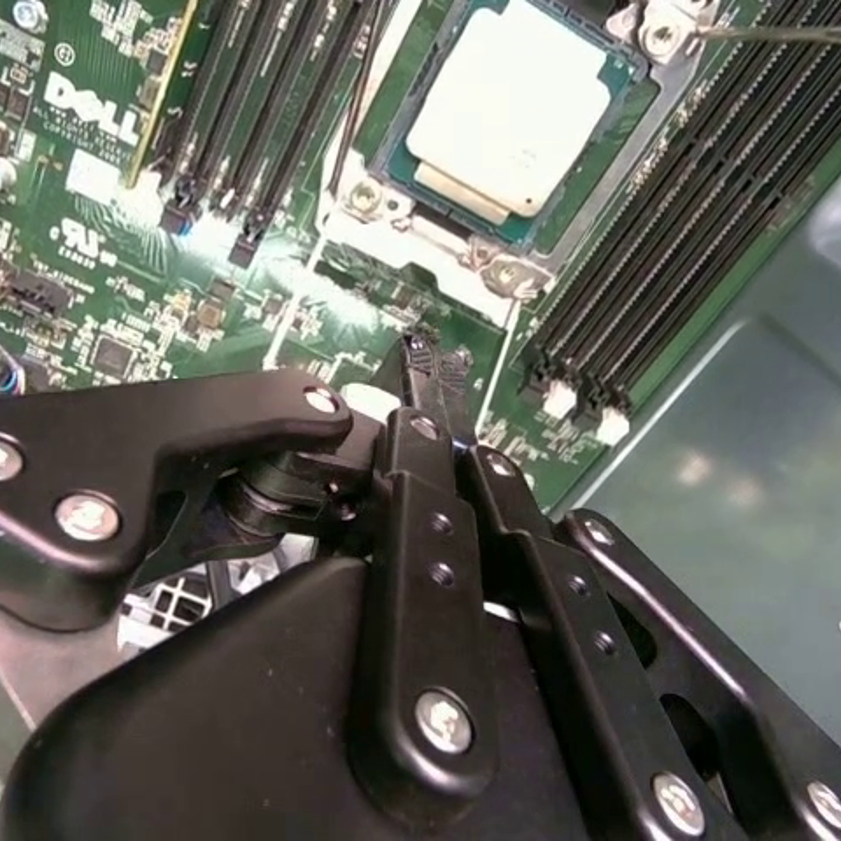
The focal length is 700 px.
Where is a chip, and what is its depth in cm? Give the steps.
Pixel: (519, 107)
Edge pixels: (438, 74), (578, 156)
Size in the image = √((578 − 438)² + (156 − 74)²) = 162 px
True size ≈ 4.3 cm
Distance from the camera = focal length × true size / size in the image = 700 × 4.3 / 162 = 18.6 cm
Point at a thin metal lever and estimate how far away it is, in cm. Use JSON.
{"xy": [812, 35], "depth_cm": 13.3}
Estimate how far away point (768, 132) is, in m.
0.18
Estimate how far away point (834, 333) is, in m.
0.17
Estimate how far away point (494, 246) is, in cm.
20.1
